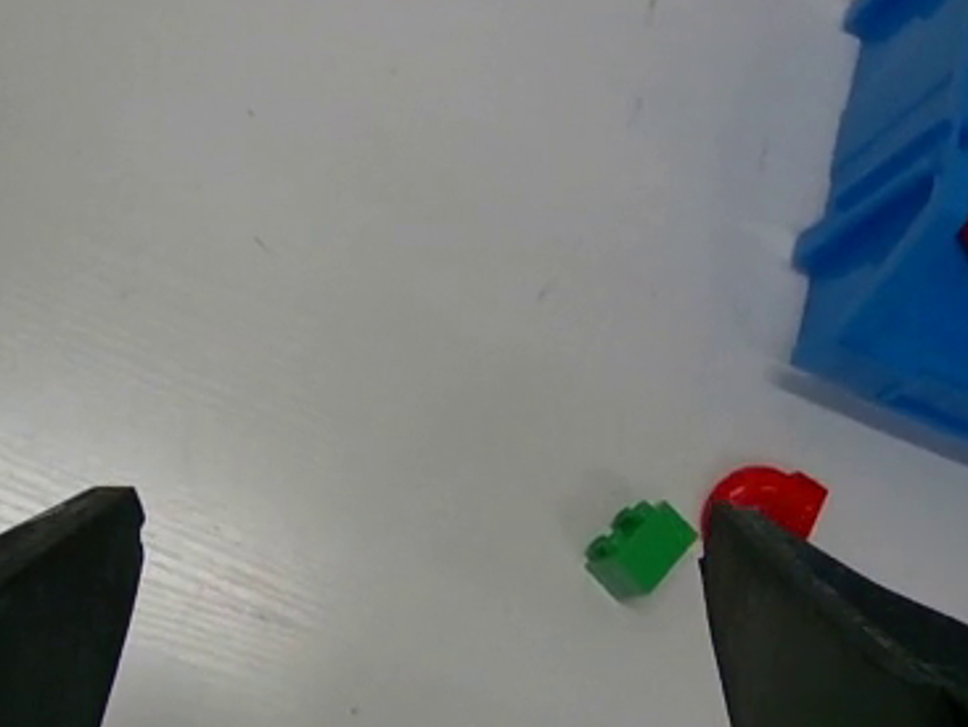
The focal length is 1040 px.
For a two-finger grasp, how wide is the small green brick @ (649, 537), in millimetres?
approximately 39 millimetres

